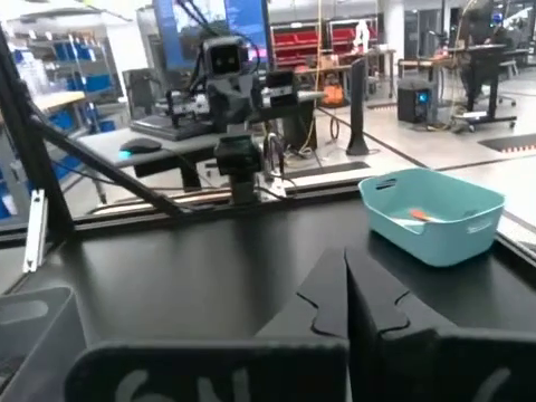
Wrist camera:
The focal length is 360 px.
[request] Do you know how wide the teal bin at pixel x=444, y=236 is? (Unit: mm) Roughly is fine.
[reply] 212 millimetres
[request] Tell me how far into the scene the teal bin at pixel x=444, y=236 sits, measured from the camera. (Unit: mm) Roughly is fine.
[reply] 473 millimetres
